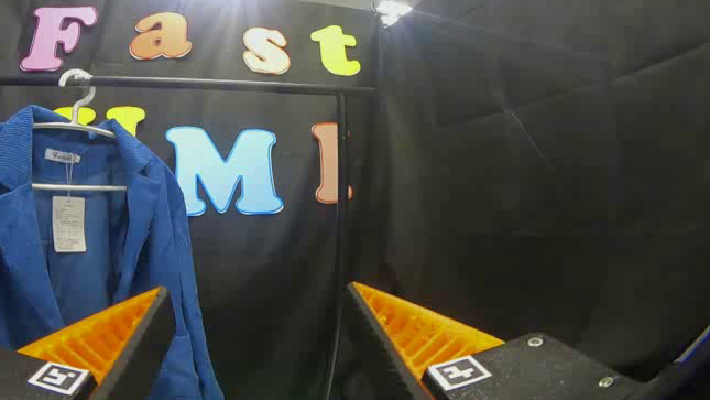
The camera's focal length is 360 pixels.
Measured from the camera, the spot at pixel <535, 184> is 78 centimeters away.
The distance between the camera and the spot at pixel <14, 220> comes out to 26 centimeters.
From where the picture was taken, the spot at pixel <319, 233> is about 113 centimeters away.
Measured from the camera, the spot at pixel <198, 43> is 104 centimeters away.
The spot at pixel <541, 54> lies at roughly 72 centimeters from the camera.
Between the spot at pixel <374, 64> and the spot at pixel <290, 179>, the object deeper in the scene is the spot at pixel <374, 64>.
As the crow flies, the spot at pixel <535, 184> to the spot at pixel <541, 54> is 35 centimeters.
